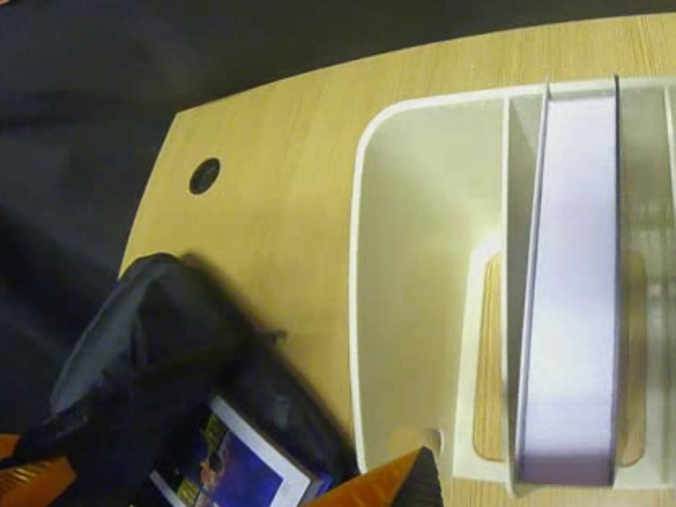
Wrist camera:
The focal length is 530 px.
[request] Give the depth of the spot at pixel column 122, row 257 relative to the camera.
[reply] Along the camera's viewing axis, the spot at pixel column 122, row 257 is 79.3 cm out.
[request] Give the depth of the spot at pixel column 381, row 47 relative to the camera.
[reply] Along the camera's viewing axis, the spot at pixel column 381, row 47 is 55.1 cm out.
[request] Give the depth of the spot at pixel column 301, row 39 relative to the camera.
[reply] Along the camera's viewing axis, the spot at pixel column 301, row 39 is 55.4 cm out.
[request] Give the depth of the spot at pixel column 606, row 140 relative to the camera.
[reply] Along the camera's viewing axis, the spot at pixel column 606, row 140 is 15.9 cm out.
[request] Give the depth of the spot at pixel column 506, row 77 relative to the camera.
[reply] Along the camera's viewing axis, the spot at pixel column 506, row 77 is 45.8 cm out.
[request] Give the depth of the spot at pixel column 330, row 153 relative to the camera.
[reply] Along the camera's viewing axis, the spot at pixel column 330, row 153 is 55.2 cm out.
